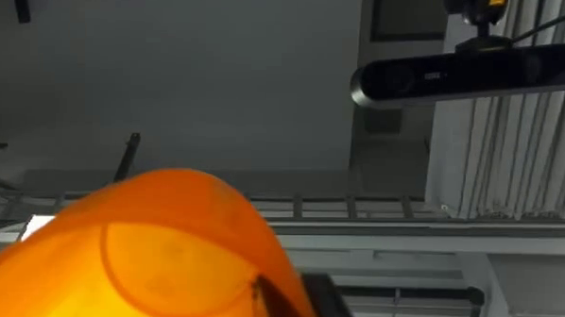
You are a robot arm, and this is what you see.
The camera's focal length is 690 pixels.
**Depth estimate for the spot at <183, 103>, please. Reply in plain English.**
Approximately 4.16 m.

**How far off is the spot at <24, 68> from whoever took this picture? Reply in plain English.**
4.07 m, roughly.

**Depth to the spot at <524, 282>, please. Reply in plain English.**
3.11 m, roughly.

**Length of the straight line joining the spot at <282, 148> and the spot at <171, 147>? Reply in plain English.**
It comes to 0.67 m.

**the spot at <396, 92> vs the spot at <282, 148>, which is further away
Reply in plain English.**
The spot at <282, 148> is more distant.

